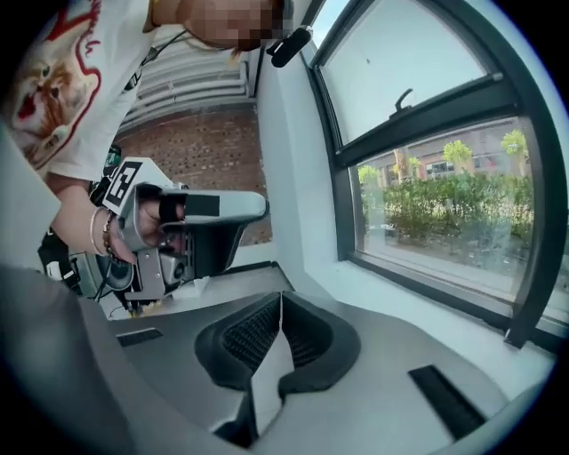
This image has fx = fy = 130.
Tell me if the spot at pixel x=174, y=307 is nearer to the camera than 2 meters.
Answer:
yes
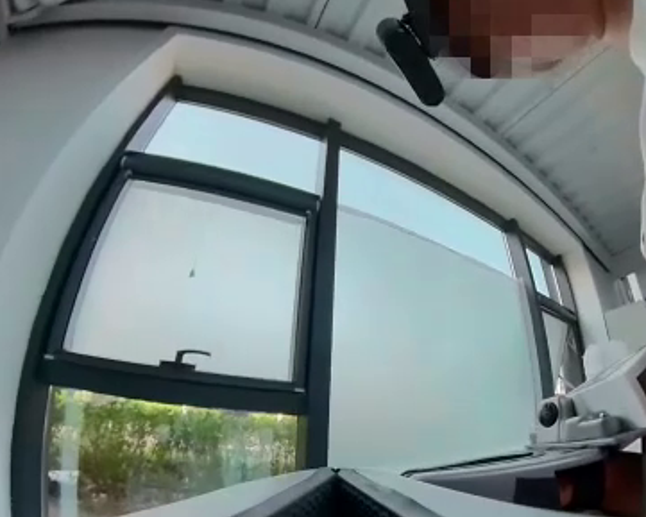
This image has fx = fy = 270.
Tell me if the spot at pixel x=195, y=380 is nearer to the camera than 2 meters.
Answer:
yes
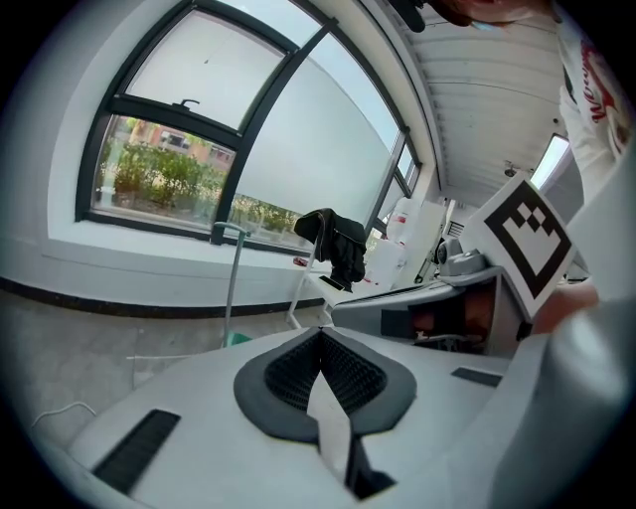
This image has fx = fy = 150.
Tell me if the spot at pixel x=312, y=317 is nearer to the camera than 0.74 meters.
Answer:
no
